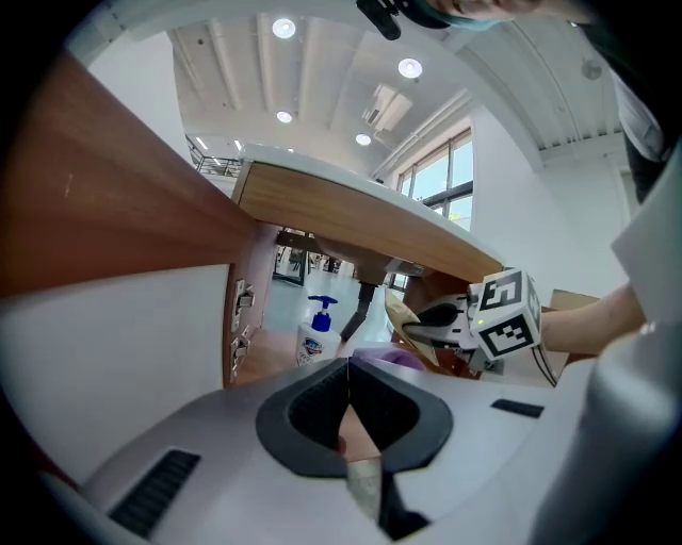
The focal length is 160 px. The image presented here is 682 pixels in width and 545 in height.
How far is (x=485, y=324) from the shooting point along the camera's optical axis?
0.440ft

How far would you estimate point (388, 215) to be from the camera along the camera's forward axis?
20.9 cm

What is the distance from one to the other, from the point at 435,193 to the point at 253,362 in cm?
485.6

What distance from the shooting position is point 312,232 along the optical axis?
0.19 m

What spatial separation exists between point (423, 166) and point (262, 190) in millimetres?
5900

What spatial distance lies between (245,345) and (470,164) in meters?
4.63

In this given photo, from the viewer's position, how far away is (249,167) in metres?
0.15

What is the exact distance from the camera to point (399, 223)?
0.21 meters

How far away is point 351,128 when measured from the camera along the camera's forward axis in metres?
4.90

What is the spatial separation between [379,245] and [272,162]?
173mm

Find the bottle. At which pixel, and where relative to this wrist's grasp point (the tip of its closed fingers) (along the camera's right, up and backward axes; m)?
(317,334), offset (-0.050, -0.041, -0.133)

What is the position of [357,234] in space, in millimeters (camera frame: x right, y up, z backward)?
(18, 52, -201)

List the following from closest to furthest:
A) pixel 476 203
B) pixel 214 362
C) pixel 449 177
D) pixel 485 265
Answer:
1. pixel 214 362
2. pixel 485 265
3. pixel 476 203
4. pixel 449 177

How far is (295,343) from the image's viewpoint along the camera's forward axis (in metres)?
0.41

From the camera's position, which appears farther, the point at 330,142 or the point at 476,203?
the point at 330,142

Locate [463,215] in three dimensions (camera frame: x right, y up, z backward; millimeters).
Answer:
(2528, 1272, -2829)

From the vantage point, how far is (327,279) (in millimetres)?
3429

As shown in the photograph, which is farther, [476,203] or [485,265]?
[476,203]
